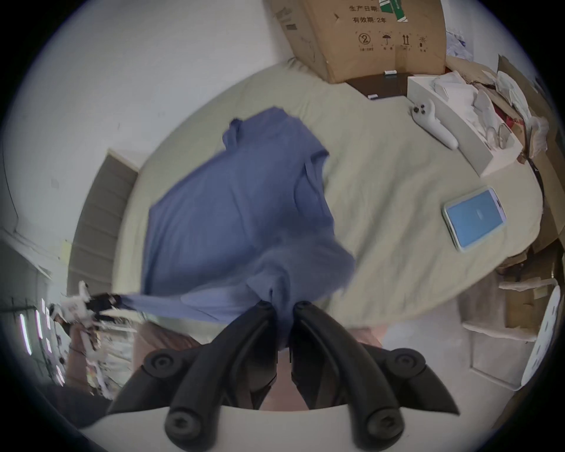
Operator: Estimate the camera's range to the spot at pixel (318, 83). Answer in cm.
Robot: About 41 centimeters from the camera.
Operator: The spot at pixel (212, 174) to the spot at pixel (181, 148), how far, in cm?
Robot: Straight line: 42 centimeters.
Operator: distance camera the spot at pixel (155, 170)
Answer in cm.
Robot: I'd say 74 centimeters.
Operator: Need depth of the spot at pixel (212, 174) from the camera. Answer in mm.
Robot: Close to 417 millimeters.
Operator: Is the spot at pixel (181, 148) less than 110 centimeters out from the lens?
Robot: Yes.
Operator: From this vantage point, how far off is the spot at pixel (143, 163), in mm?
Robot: It's about 1057 millimeters away.
